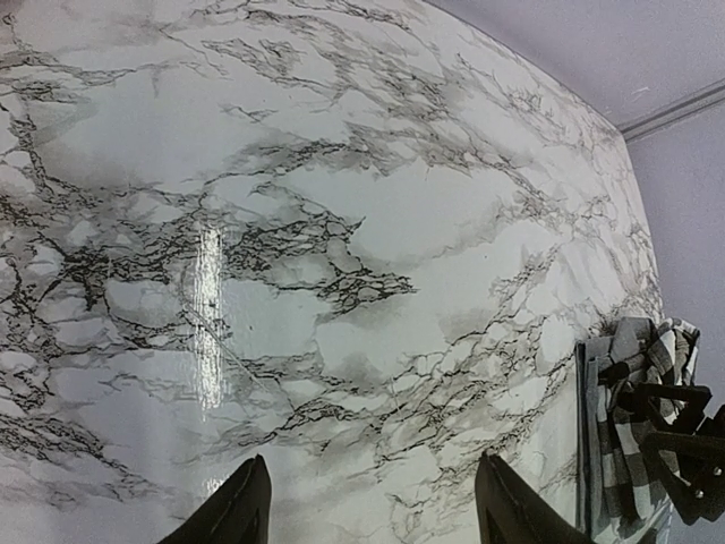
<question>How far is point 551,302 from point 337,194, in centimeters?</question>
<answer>It's about 22.6 cm.</answer>
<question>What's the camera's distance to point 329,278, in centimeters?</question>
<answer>Around 22.0 cm.</answer>
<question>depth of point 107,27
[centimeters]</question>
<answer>About 17.0 cm.</answer>
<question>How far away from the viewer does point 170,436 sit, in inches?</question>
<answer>It's roughly 6.2 in from the lens.</answer>
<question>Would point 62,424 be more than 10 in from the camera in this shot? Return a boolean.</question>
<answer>false</answer>
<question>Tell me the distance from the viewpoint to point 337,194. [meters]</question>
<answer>About 0.234 m from the camera.</answer>
